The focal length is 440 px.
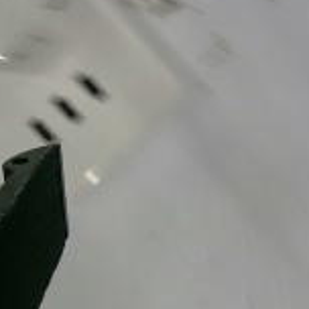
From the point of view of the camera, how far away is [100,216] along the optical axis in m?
0.223

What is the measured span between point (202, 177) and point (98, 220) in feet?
0.184

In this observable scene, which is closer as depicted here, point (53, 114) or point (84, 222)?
point (53, 114)

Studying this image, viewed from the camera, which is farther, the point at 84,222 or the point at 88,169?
the point at 84,222

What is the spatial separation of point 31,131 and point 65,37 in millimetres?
42

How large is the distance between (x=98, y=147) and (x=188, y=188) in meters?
0.054

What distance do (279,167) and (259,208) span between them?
2.3cm

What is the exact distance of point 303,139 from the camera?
21.3 cm

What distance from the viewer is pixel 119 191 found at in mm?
221

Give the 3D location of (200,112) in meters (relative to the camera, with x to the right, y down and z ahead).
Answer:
(0.022, -0.020, 0.214)

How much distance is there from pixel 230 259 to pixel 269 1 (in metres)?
0.127

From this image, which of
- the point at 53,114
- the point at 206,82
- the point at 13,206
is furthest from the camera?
the point at 206,82

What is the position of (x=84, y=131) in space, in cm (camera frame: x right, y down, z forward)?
(-2.9, -1.0, 18.8)

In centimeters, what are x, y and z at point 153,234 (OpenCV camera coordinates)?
(0.0, 4.0, 22.3)

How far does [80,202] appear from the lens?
22.3cm

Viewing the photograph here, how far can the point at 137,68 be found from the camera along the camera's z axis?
184mm

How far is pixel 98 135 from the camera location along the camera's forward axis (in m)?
0.188

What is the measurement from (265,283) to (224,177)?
58mm

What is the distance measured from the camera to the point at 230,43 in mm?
209

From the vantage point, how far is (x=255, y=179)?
0.711 ft

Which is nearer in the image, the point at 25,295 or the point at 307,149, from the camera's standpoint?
the point at 25,295

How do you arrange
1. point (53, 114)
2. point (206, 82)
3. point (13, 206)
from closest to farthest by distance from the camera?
point (13, 206)
point (53, 114)
point (206, 82)

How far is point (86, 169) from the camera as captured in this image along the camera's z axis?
0.190m
